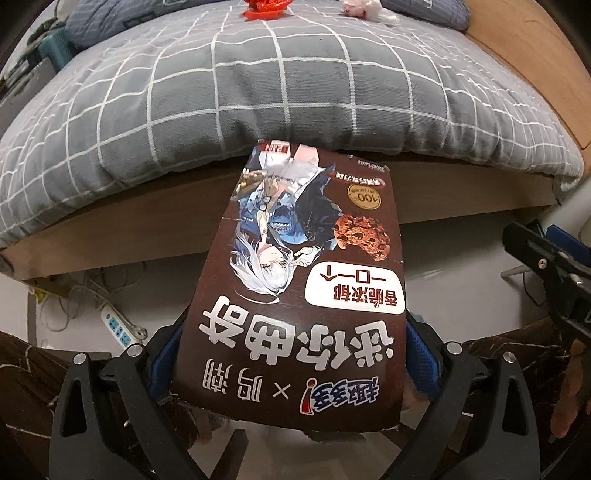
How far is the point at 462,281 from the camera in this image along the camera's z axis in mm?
601

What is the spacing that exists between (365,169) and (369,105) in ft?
0.178

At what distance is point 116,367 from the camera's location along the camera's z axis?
0.052 m

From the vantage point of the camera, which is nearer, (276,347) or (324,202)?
(276,347)

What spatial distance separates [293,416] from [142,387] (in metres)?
0.051

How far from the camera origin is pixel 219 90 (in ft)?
0.390

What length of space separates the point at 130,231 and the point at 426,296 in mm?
721

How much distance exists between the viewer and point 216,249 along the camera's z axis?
0.094m

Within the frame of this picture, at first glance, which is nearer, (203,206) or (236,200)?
(236,200)

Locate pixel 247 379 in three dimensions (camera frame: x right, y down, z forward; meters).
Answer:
(-0.016, 0.048, 0.068)

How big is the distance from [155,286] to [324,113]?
631mm

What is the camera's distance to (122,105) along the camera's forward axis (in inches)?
4.23

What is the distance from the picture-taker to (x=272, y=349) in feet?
0.244

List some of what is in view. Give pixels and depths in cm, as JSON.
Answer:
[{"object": "cookie box", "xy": [302, 295], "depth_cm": 8.6}]

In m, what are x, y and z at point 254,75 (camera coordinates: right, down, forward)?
(-0.025, -0.110, 0.119)

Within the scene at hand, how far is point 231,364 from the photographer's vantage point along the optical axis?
70mm

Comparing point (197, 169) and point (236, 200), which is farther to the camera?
point (197, 169)

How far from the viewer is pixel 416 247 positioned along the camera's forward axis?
64.0 cm
